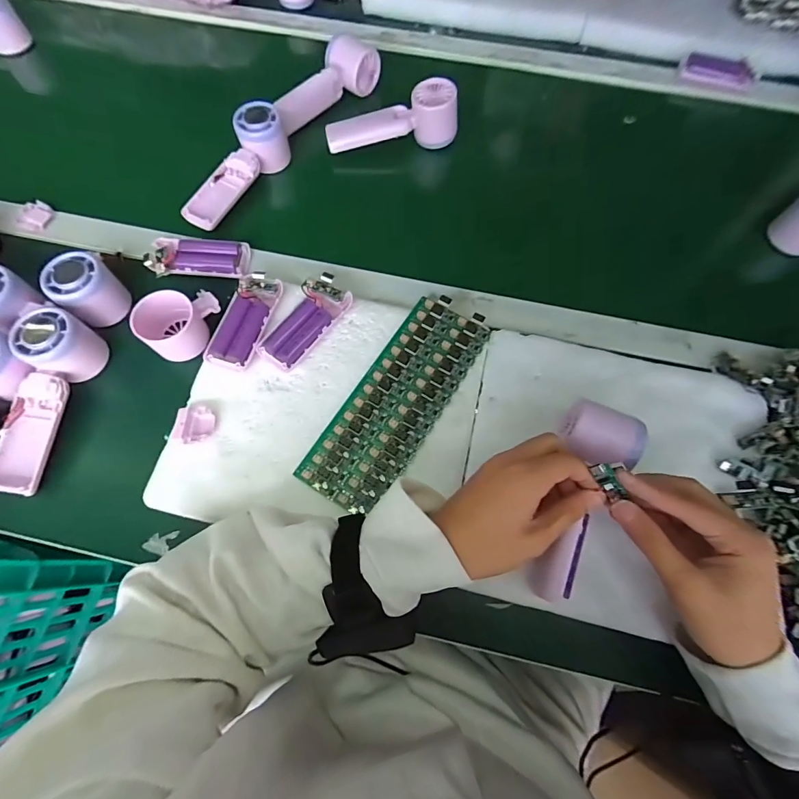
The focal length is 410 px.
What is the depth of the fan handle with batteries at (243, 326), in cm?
40.9
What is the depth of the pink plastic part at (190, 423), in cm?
37.8
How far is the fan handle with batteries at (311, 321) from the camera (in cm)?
40.9
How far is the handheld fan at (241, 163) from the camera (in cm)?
48.2
